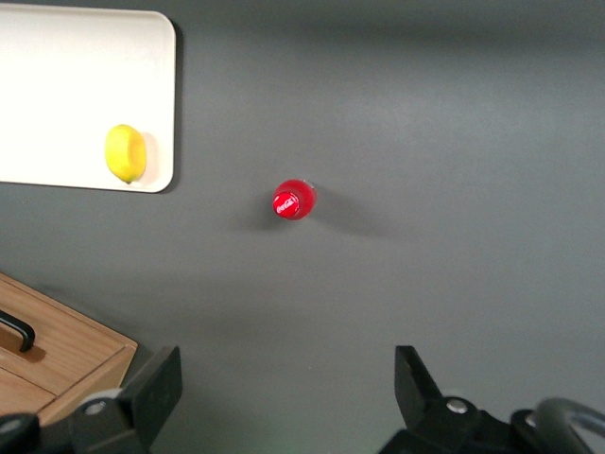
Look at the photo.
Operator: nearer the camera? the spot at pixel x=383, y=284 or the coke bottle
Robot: The coke bottle
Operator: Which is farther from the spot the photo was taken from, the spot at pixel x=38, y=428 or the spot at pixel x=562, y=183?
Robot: The spot at pixel x=562, y=183
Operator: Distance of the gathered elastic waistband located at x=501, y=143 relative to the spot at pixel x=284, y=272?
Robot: The camera can't see the gathered elastic waistband from here.
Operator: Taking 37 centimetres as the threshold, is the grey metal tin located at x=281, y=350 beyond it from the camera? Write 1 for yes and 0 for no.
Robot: I can't find the grey metal tin in this picture.
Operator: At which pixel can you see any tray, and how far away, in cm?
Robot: x=57, y=57, 55.1 centimetres
